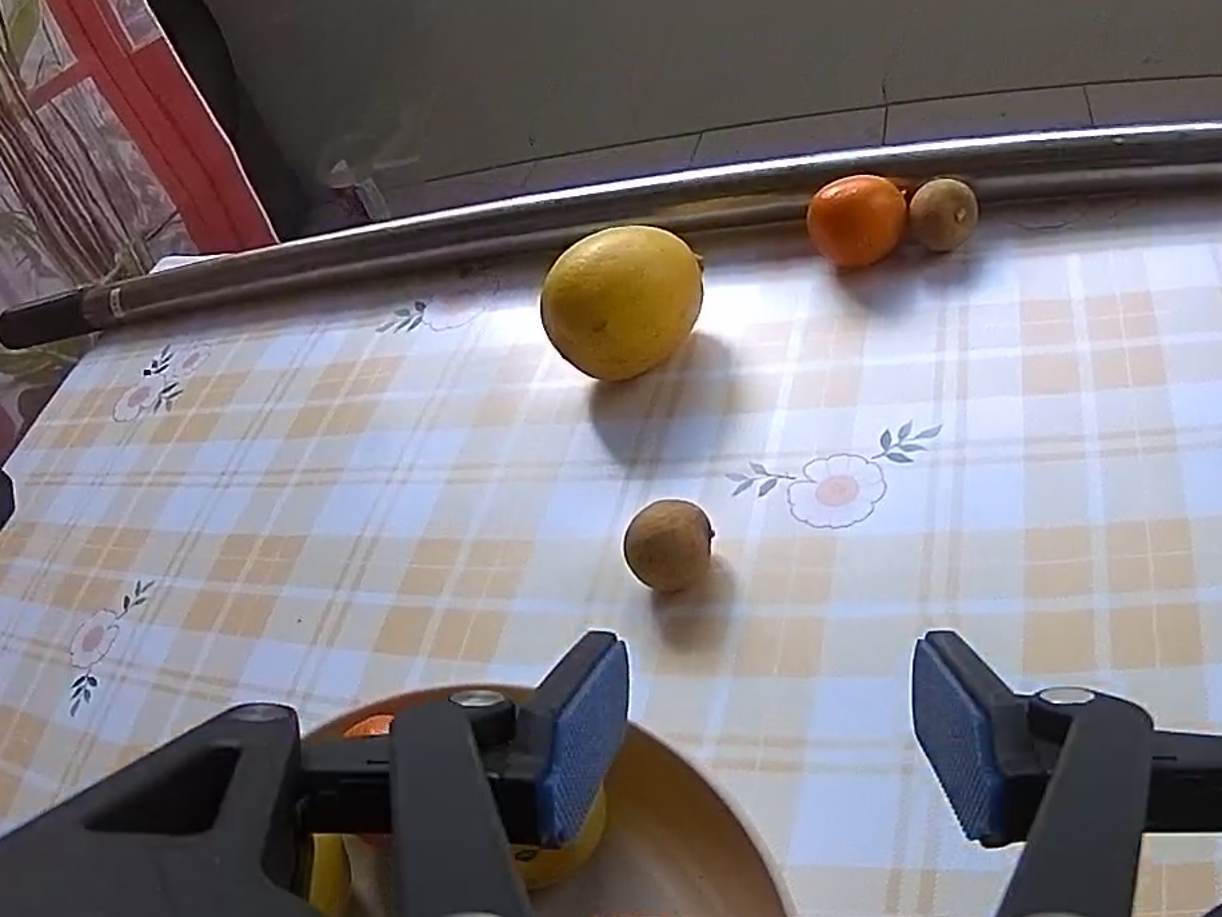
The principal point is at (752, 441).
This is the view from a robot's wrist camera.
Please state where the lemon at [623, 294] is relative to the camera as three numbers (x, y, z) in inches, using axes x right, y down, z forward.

(-1.9, -1.6, 13.7)

